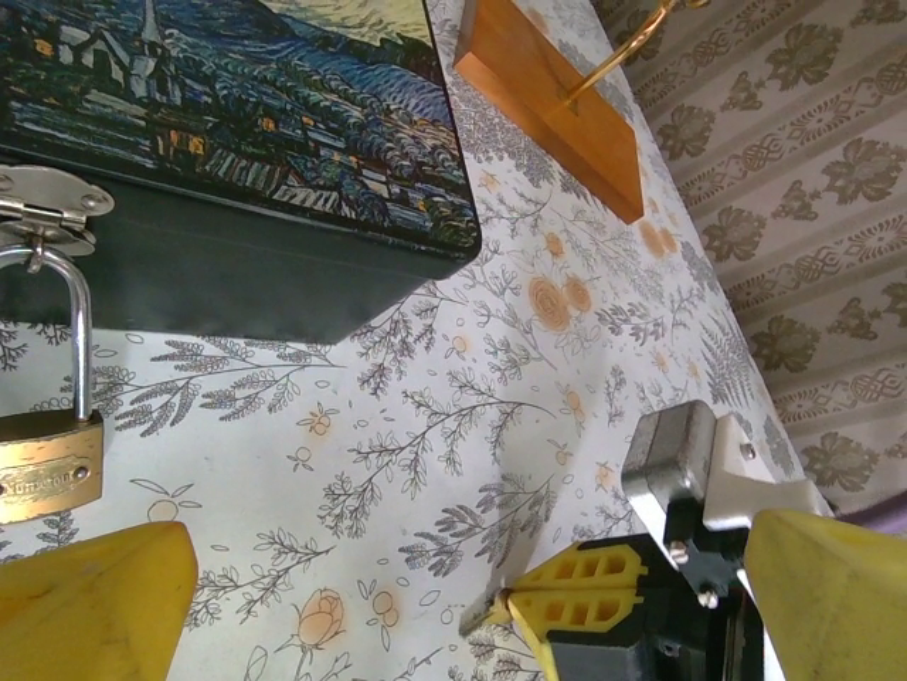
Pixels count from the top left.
Would taping a card over the right half of the image leave the small brass padlock at <47, 474> mostly uncovered?
Yes
If the small brass padlock at <47, 474> switched sides relative to the gripper, would it end up on the camera's left?
No
If the picture were mirrored top-to-bottom, would the small brass padlock at <47, 474> then sit nearer the top edge than the hasp at <43, 209>?
Yes
